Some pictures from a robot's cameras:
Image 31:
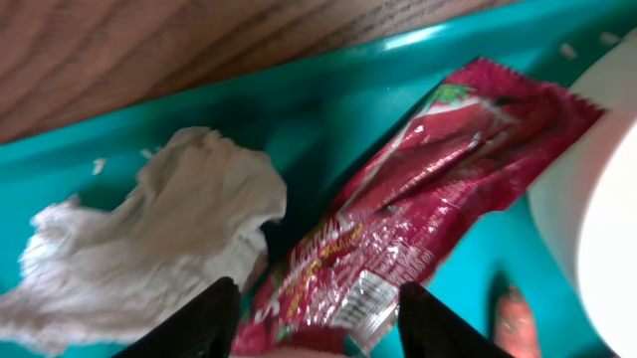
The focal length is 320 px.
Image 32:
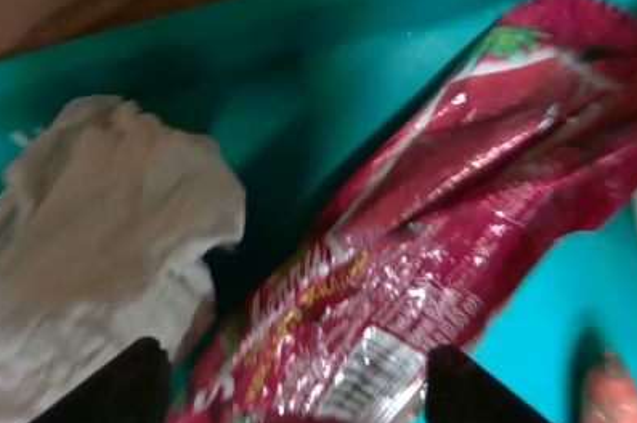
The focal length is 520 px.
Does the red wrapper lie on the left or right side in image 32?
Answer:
right
